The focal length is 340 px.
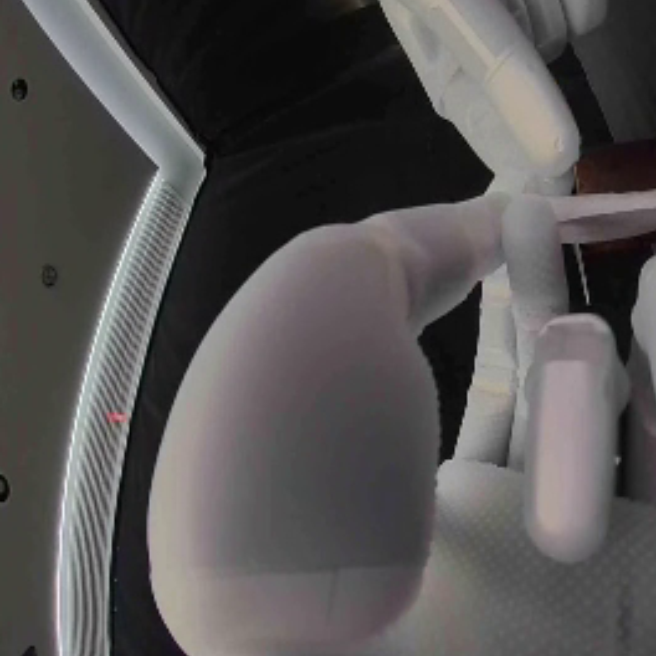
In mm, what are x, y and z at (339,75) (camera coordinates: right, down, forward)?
(0, -772, 1168)

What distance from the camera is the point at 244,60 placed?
3.950 ft

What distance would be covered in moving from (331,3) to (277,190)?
1.879 ft

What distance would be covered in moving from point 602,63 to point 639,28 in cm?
15.6

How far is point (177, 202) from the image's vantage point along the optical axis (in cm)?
153.8

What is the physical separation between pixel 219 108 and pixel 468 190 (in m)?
1.194

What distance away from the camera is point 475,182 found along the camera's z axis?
30.76 inches

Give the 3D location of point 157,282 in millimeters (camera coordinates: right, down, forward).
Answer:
(-779, -151, 1472)

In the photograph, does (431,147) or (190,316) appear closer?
(431,147)

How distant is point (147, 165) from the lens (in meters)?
1.421

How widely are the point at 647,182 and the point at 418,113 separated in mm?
902

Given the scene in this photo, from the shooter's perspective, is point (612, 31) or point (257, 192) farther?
point (257, 192)

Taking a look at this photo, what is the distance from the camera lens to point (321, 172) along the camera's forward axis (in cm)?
112.2

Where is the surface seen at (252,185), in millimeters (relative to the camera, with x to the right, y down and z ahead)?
(-325, -452, 1336)

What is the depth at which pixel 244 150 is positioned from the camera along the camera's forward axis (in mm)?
1463

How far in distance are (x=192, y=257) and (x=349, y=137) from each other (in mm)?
779

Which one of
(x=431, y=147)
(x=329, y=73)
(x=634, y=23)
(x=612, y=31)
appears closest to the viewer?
(x=634, y=23)

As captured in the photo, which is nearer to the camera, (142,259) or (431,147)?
(431,147)

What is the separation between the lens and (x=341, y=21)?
101.1 cm

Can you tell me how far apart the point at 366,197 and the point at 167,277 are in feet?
3.328

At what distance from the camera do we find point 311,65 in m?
1.166

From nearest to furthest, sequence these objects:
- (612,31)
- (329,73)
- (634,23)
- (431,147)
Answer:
(634,23), (612,31), (431,147), (329,73)

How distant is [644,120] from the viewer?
0.216m
